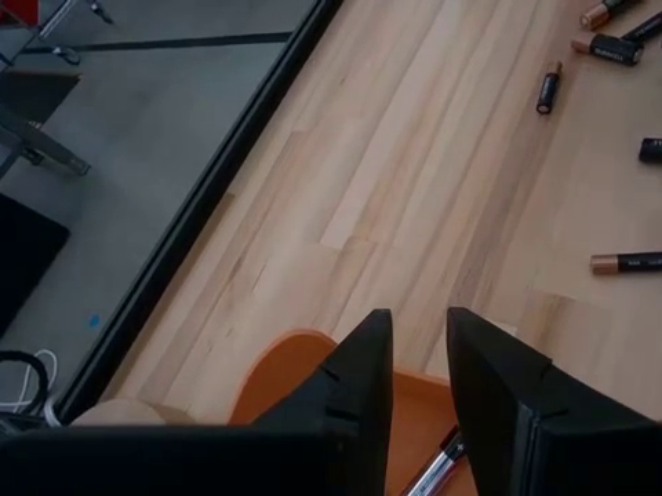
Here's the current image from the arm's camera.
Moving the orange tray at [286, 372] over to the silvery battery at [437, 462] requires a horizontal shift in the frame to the right.
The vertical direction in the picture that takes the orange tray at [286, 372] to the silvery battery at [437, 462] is down.
